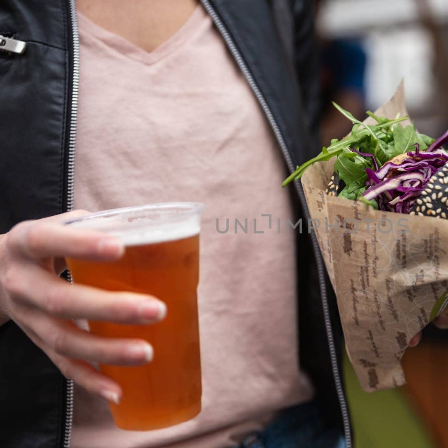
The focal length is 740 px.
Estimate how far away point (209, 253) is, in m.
0.599
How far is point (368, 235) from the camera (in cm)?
50.0
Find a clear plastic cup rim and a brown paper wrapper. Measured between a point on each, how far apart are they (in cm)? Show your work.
Clear plastic cup rim: pixel (146, 222), depth: about 45.3 cm
Brown paper wrapper: pixel (425, 263), depth: about 49.7 cm
Offset across the image: about 18.0 cm
Depth offset = 49.7 - 45.3 = 4.4 cm
Total distance = sqrt(offset across the image^2 + depth offset^2) = sqrt(18.0^2 + 4.4^2) = 18.5 cm
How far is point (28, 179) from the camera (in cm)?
53.0
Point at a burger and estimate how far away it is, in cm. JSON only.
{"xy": [425, 174], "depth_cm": 52.3}
